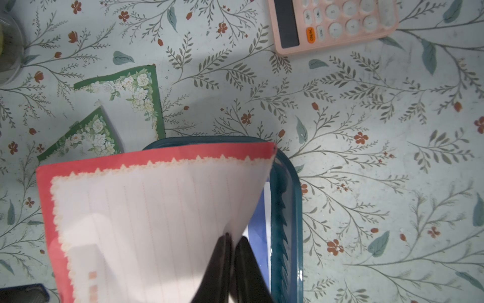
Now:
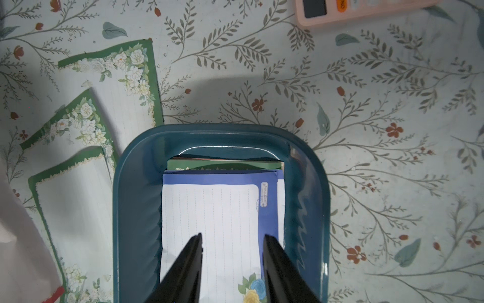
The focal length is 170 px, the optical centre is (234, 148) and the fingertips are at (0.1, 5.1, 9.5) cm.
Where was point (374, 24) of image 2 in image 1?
[339, 51]
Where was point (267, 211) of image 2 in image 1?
[256, 210]
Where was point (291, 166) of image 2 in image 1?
[274, 170]
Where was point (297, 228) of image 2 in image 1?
[282, 225]
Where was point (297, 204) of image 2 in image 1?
[281, 204]
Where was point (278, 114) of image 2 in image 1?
[263, 126]
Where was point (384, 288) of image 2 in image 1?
[360, 277]
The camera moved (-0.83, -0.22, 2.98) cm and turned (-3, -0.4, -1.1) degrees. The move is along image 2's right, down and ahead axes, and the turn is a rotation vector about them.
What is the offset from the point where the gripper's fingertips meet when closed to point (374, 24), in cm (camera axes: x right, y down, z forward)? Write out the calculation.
Same point in image 1: (339, 51)
Lens distortion: small
With the camera's turn undone = (339, 51) rotated by (3, 0.4, 1.1) degrees = (346, 41)
Disparity in x = 346 - 374 = -28 px
Pixels from centre = 346 - 234 = 112 px
Depth = (focal length × move right - pixels from centre × move ahead) / disparity = (170 × (-0.83) - 112 × 2.98) / (-28) = (-141.1 - 333.76) / (-28) = -474.86 / (-28) = 17.0 cm
Right of the camera ≈ 14.1 cm
Down from the camera ≈ -11.7 cm
From the fingertips = (right, down, depth) - fingertips = (14.1, -11.7, 17.0) - (0.1, 5.1, 9.5) = (14.0, -16.8, 7.5) cm
Is that point where the fingertips would close? no
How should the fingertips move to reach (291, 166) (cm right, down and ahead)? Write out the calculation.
Same point in image 1: (274, 170)
Lens distortion: small
With the camera's turn undone = (274, 170) rotated by (3, 0.4, 1.1) degrees = (275, 162)
Disparity in x = 275 - 291 = -16 px
Pixels from centre = 275 - 234 = 41 px
Depth = (focal length × move right - pixels from centre × move ahead) / disparity = (170 × (-0.83) - 41 × 2.98) / (-16) = (-141.1 - 122.18) / (-16) = -263.28 / (-16) = 16.5 cm
Right of the camera = (x - centre x) × depth / focal length = (291 - 234) × 16.5 / 170 = 5.5 cm
Down from the camera = (y - centre y) × depth / focal length = (166 - 148) × 16.5 / 170 = 1.7 cm
From the fingertips = (right, down, depth) - fingertips = (5.5, 1.7, 16.5) - (0.1, 5.1, 9.5) = (5.4, -3.4, 7.0) cm
Is that point where the fingertips would close? no
